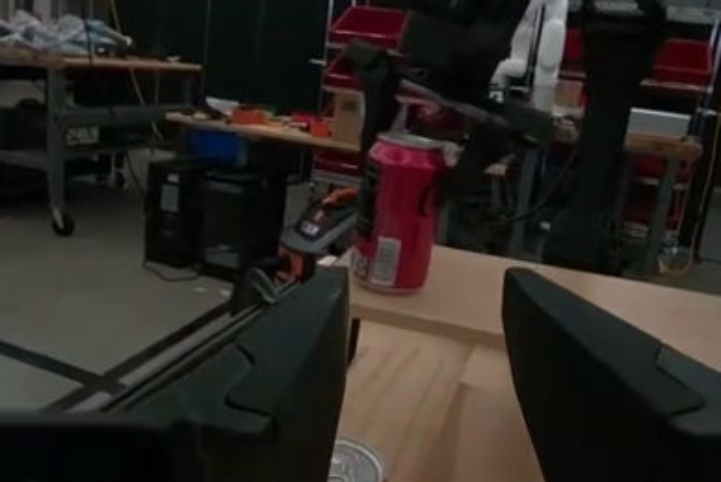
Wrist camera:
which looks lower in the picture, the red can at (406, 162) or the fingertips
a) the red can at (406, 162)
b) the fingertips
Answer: b
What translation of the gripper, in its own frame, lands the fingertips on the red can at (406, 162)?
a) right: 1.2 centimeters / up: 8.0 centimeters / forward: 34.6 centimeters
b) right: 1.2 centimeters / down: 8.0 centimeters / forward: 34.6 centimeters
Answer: b
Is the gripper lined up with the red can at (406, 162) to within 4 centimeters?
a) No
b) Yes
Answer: a
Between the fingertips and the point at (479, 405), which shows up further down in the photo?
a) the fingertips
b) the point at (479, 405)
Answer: b
